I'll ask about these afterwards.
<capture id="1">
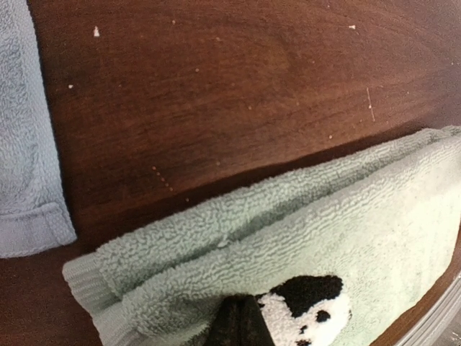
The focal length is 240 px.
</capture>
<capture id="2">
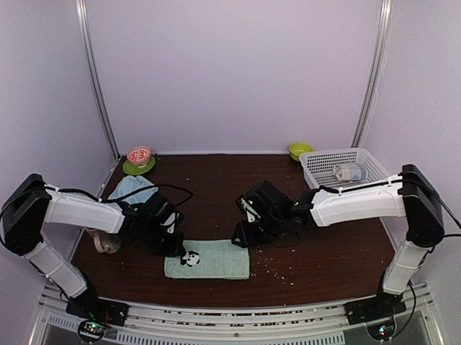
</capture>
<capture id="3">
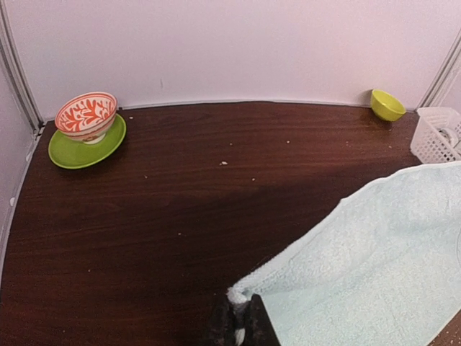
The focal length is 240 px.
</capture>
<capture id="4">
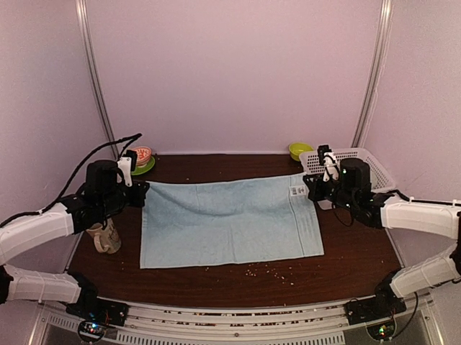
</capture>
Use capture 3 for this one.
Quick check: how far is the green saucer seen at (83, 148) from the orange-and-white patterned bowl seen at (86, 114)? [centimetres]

7.1 centimetres

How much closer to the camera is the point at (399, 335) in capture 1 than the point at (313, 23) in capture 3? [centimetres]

24.5 centimetres

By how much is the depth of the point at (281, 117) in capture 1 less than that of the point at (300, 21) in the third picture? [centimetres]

32.2 centimetres

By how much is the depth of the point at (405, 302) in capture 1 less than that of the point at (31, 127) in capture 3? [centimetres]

25.8 centimetres

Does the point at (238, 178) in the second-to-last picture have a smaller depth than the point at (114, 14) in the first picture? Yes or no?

No

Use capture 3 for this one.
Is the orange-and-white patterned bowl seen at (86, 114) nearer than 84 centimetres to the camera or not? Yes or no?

Yes

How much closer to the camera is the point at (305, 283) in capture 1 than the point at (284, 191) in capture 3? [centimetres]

28.0 centimetres

